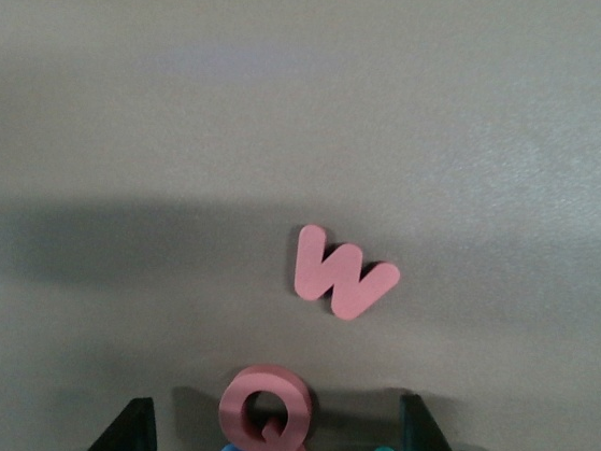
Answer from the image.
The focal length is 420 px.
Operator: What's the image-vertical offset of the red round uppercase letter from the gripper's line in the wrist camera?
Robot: Down 7 mm
